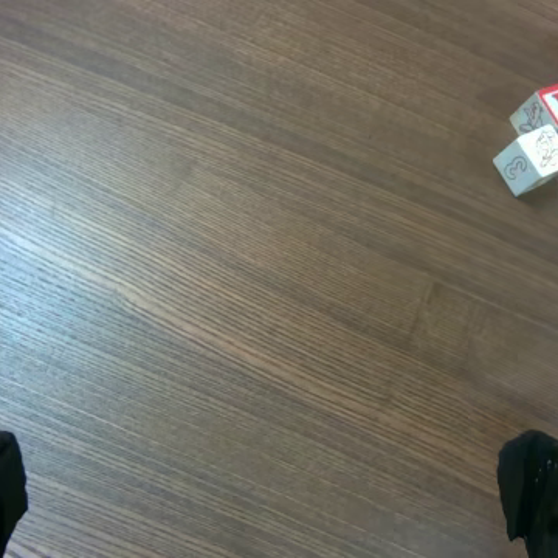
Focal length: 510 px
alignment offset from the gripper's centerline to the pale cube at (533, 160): right 167 millimetres and up 1 millimetre
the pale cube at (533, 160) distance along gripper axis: 246 millimetres
